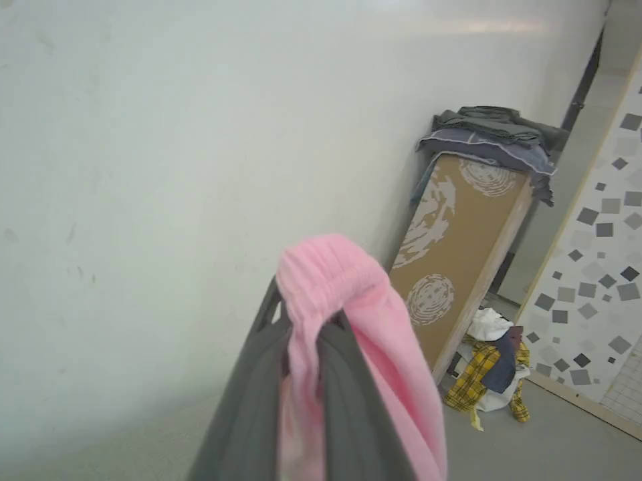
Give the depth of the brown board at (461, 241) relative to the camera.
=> 969 mm
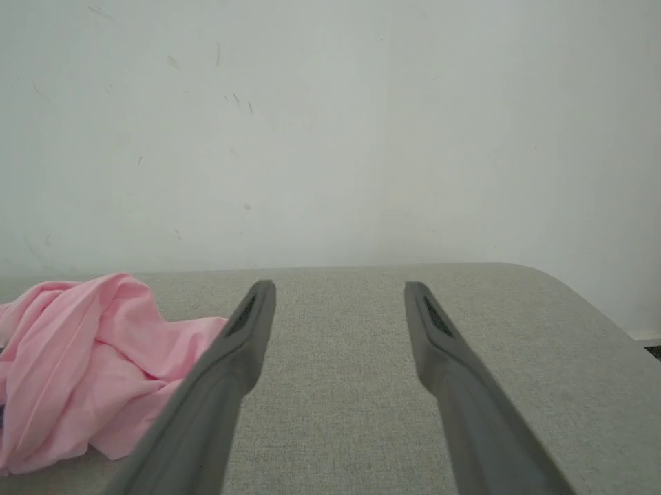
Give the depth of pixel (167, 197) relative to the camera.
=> 580 mm
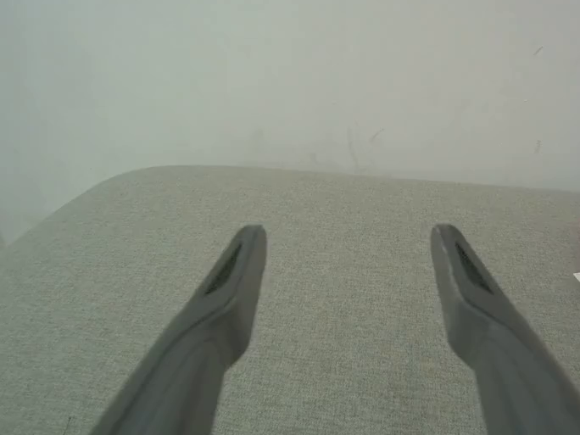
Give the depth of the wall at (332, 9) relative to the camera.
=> 532 mm
